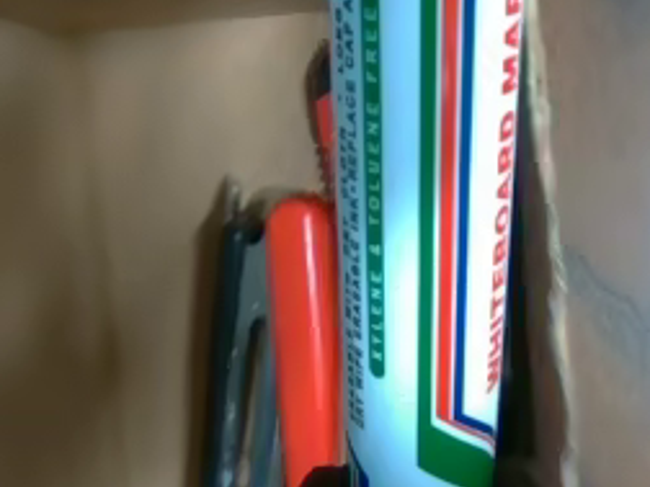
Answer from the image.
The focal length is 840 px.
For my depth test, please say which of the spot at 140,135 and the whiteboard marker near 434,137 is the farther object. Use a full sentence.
Between the spot at 140,135 and the whiteboard marker near 434,137, the greater distance from the camera belongs to the spot at 140,135.
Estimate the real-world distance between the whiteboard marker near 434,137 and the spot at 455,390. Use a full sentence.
Taking depth into account, the whiteboard marker near 434,137 and the spot at 455,390 are 2.3 cm apart.
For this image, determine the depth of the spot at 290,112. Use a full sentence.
Along the camera's viewing axis, the spot at 290,112 is 24.9 cm out.
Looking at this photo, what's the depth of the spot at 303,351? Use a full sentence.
The scene depth at the spot at 303,351 is 23.6 cm.
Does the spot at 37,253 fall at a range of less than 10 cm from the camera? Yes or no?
No
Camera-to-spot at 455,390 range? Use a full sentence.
From the viewpoint of this photo, the spot at 455,390 is 7.4 cm away.
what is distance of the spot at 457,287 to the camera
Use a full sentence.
The depth of the spot at 457,287 is 7.0 cm.
